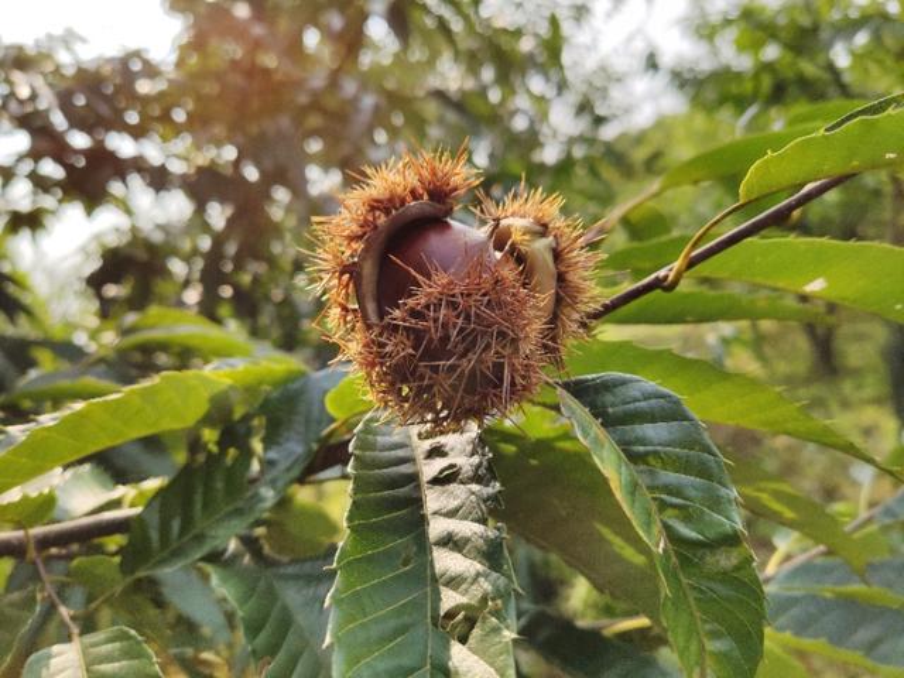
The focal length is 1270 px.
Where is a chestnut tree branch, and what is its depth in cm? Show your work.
Position in the image: (721, 245)
Opposite edges: (588, 318), (848, 174)
Span in the image = √((848 - 588)² + (318 - 174)²) = 297 px
Physical span ≈ 7.5 cm
Distance from the camera = focal length × physical span / span in the image = 1270 × 7.5 / 297 = 32.1 cm
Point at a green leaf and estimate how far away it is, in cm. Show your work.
Position in the image: (712, 391)
Opposite edges: (582, 346), (876, 462)
Span in the image = √((876 - 582)² + (462 - 346)²) = 316 px
Physical span ≈ 8.5 cm
Distance from the camera = focal length × physical span / span in the image = 1270 × 8.5 / 316 = 34.2 cm
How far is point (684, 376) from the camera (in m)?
0.343
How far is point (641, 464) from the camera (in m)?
0.291
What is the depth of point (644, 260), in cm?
38.9
